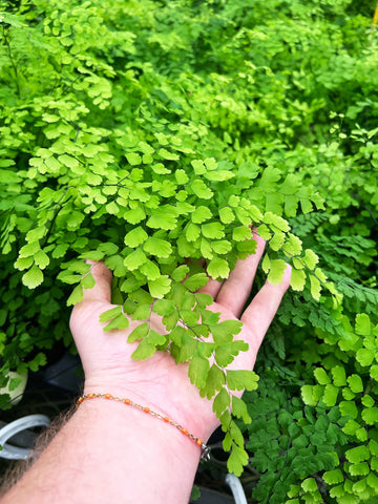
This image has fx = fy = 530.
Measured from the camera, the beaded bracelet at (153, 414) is 23.9 centimetres away.
